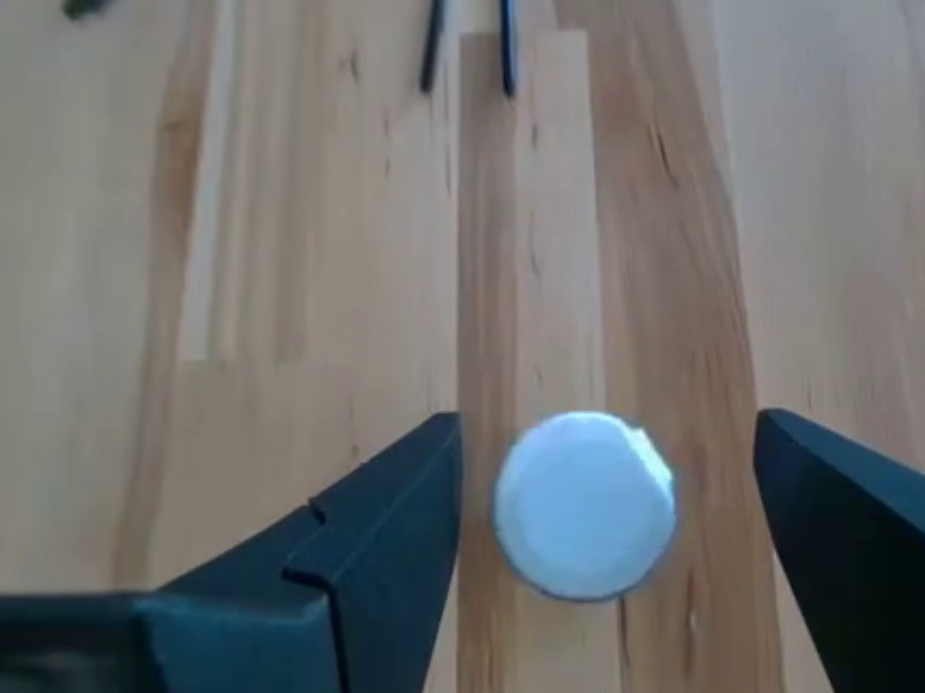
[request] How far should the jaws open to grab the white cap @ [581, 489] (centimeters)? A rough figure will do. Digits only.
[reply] 3
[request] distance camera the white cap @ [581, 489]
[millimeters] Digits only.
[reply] 104
